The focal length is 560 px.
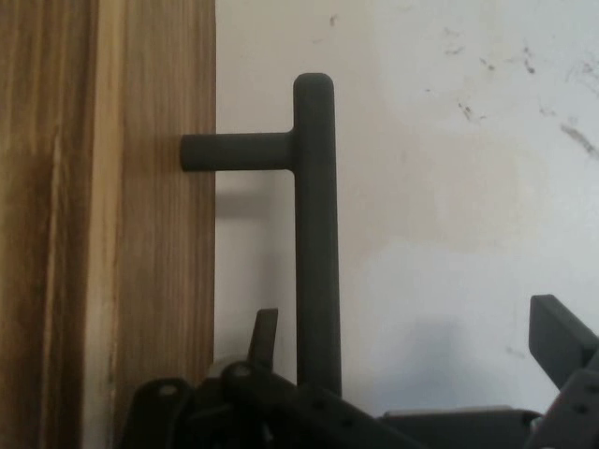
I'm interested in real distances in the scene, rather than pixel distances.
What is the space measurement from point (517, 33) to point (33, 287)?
0.241 meters

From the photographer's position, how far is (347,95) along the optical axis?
274 millimetres

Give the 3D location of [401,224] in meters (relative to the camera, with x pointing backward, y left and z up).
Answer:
(-0.263, -0.047, 0.000)

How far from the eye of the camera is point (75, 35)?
141 mm

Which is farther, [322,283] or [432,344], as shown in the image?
[432,344]

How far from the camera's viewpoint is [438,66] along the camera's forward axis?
0.272 metres

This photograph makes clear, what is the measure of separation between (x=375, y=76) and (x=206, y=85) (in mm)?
81

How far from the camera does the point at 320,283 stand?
18.6 cm

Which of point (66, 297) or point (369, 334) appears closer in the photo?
point (66, 297)

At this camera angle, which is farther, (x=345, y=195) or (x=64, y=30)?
(x=345, y=195)

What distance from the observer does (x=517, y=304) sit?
25.3cm

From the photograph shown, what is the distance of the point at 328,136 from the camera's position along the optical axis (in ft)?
0.638

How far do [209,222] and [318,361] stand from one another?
9.8 centimetres

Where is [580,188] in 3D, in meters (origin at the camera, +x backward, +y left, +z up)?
(-0.258, -0.126, 0.016)

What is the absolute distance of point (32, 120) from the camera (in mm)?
137

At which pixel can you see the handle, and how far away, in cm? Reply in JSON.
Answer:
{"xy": [317, 233], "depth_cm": 18.9}

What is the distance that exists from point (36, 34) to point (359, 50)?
17.0cm

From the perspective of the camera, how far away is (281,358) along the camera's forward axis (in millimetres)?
256
